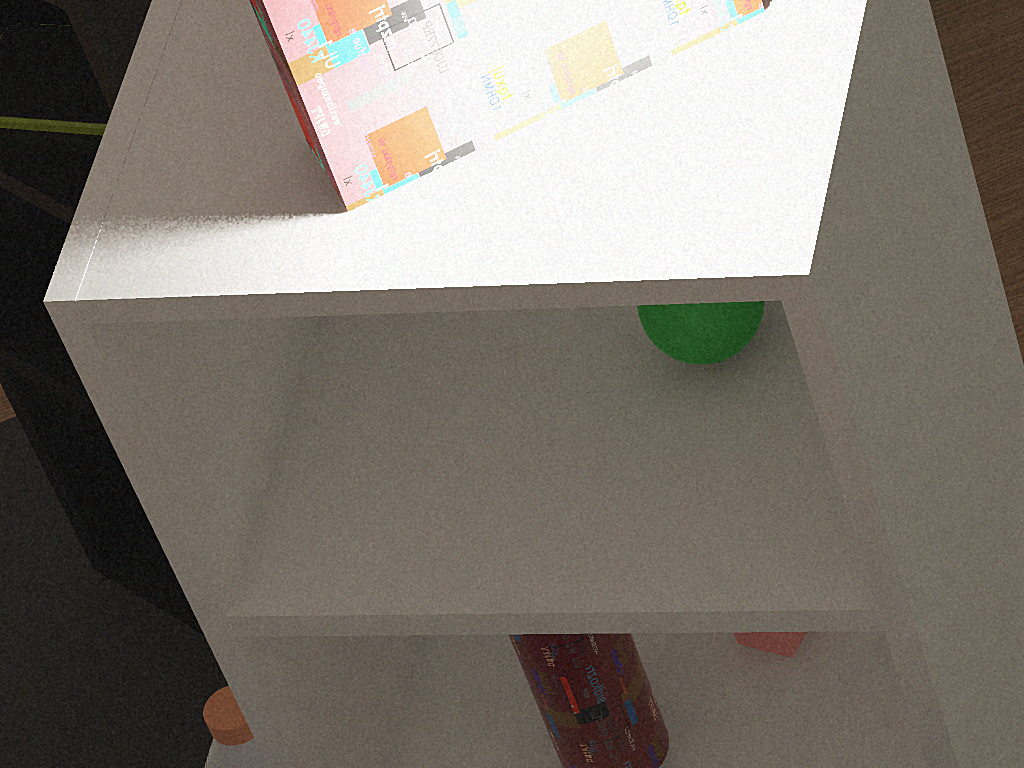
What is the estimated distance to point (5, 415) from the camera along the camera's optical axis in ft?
13.199

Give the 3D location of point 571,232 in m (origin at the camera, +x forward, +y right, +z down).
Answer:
(1.756, 0.024, -0.060)

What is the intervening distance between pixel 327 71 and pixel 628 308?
30.7cm

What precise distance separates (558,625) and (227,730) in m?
0.408

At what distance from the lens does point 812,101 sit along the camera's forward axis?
177.1cm

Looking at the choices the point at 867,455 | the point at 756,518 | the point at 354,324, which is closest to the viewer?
the point at 867,455

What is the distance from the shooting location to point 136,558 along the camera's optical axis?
8.424 ft

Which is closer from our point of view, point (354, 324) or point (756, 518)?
point (756, 518)

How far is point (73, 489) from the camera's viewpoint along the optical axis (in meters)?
2.531

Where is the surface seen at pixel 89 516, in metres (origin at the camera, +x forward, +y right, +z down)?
(2.550, -0.244, 0.077)

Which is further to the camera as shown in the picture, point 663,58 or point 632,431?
point 632,431

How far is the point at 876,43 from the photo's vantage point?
5.963 feet

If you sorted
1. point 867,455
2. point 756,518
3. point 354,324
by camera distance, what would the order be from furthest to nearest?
point 354,324 → point 756,518 → point 867,455

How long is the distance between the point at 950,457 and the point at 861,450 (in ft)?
0.510

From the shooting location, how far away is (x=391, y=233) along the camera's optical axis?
5.850ft

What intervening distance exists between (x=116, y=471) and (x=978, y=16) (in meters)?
1.679

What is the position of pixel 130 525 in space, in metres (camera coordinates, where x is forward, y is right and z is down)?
(2.578, -0.223, 0.083)

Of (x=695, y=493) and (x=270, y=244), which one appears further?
(x=695, y=493)

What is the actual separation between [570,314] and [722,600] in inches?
7.82

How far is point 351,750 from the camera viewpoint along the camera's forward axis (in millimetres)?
2091

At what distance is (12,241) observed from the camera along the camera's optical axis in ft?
7.945

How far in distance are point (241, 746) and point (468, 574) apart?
1.278 ft

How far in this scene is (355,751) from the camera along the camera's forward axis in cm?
209.6
